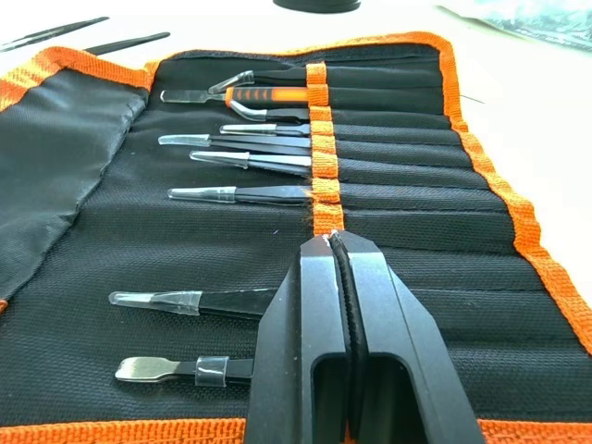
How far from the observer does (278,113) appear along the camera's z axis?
182 millimetres

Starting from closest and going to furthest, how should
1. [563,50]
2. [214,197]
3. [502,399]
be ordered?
[502,399], [214,197], [563,50]

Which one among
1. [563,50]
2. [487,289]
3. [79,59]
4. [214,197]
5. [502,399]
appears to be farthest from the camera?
[563,50]

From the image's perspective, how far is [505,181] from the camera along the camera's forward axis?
0.147 metres

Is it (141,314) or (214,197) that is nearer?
(141,314)

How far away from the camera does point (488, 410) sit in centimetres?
8.8

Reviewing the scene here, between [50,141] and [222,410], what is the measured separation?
127 mm

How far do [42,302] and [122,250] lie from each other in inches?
1.06

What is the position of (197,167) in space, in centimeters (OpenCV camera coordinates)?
(-4.1, -2.2, 15.4)

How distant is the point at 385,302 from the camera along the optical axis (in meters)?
0.067

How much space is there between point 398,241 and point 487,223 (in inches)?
1.33

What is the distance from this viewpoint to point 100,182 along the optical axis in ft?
0.470

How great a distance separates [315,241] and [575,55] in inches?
12.14

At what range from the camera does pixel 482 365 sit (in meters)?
0.094

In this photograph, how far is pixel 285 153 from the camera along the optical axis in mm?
159

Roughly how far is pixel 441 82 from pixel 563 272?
122 mm

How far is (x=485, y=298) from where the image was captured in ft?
0.354

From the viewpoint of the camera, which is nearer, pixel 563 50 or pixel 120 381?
pixel 120 381

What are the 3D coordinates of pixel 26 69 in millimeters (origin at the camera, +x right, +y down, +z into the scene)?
(-122, -68, 164)

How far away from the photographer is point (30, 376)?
8.9cm

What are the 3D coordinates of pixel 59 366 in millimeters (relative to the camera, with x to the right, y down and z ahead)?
(-60, 38, 91)

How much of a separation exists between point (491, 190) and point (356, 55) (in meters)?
0.111

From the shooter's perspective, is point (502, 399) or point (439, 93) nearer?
point (502, 399)
